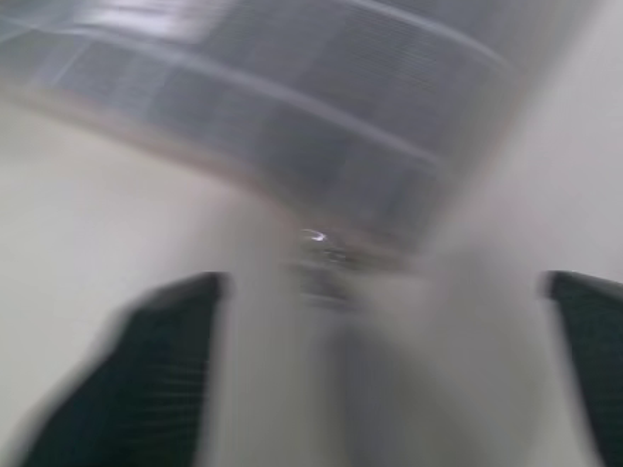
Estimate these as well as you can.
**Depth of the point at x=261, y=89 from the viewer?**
It's roughly 16.8 centimeters from the lens.

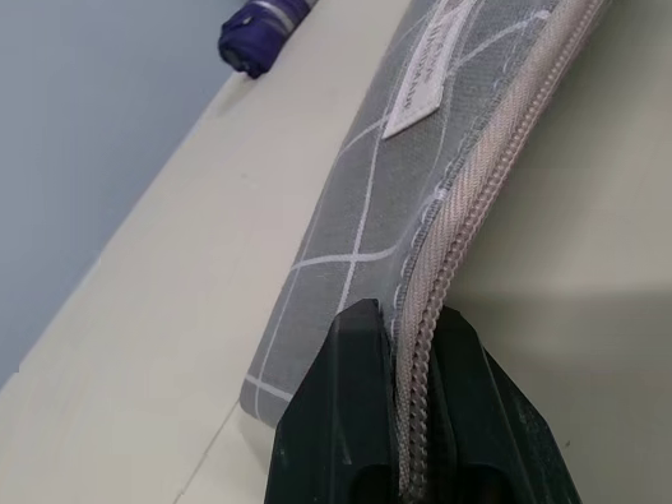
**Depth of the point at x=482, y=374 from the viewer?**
It's roughly 6.6 centimeters from the lens.

